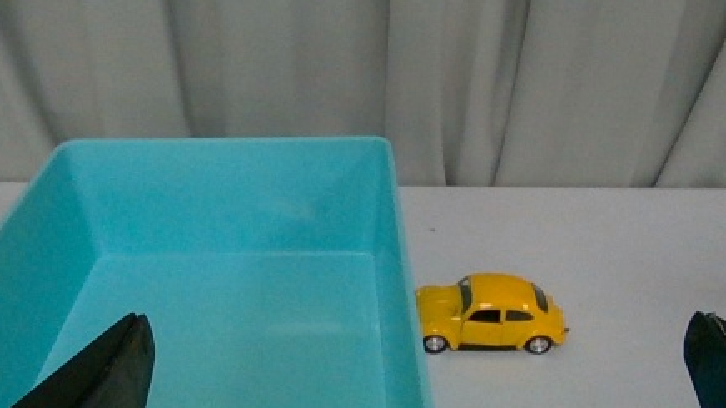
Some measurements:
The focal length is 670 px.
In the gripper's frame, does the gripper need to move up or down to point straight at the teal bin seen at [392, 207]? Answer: It's down.
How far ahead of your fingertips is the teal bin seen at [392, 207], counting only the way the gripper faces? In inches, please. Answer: It's 10.8 inches.
